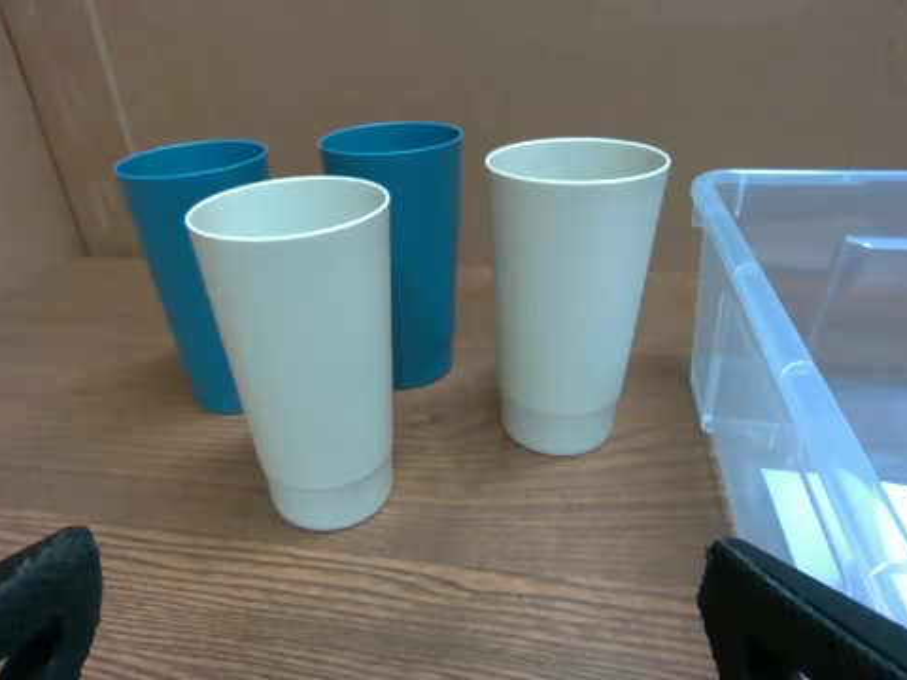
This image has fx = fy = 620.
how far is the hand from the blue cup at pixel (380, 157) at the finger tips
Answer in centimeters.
28.6 centimeters.

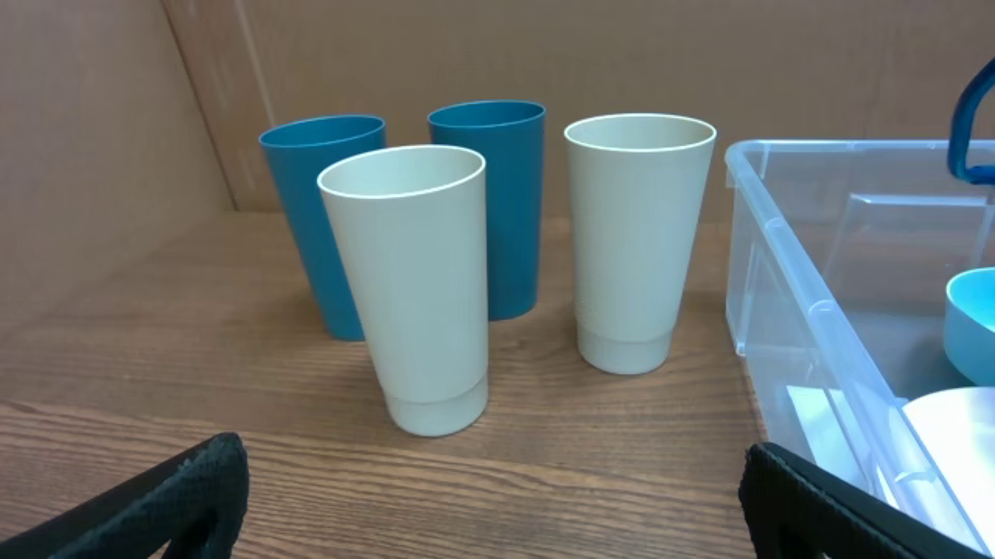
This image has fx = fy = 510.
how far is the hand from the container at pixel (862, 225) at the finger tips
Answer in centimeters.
40.5 centimeters.

